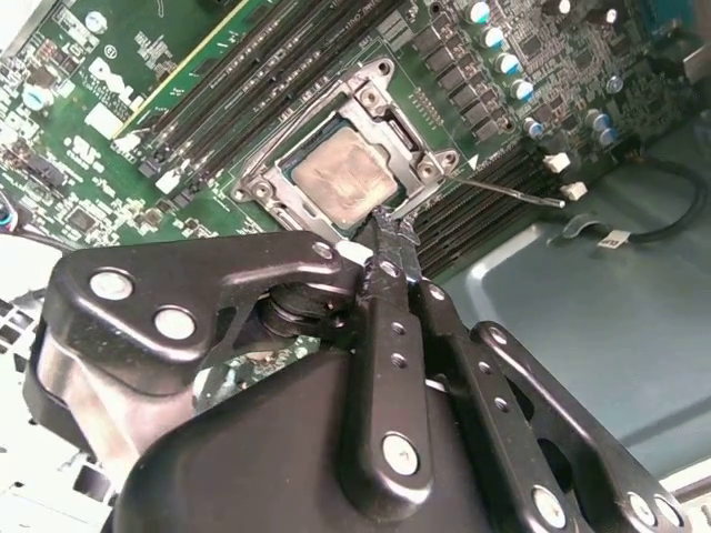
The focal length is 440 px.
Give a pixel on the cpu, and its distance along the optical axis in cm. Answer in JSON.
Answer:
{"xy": [340, 179], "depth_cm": 21.9}

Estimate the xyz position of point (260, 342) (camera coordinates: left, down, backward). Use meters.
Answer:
(0.022, 0.019, -0.105)

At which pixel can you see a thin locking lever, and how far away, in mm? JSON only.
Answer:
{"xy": [541, 201], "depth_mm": 237}

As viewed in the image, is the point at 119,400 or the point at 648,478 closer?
the point at 119,400

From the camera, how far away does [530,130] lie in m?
0.212

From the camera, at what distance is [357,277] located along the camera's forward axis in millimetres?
122

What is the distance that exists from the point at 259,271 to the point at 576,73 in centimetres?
19.3

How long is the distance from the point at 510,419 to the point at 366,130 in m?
0.159

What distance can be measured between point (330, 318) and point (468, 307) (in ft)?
0.483

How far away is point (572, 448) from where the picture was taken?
0.094 meters

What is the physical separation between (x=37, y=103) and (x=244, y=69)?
9.7 cm

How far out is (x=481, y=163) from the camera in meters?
0.228

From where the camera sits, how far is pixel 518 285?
0.766ft

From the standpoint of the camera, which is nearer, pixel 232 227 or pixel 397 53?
pixel 397 53

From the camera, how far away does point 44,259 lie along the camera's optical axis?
0.837ft

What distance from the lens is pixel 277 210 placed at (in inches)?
8.98

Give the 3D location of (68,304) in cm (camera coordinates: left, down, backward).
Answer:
(4.1, 0.6, -6.3)

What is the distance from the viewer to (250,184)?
0.725 feet
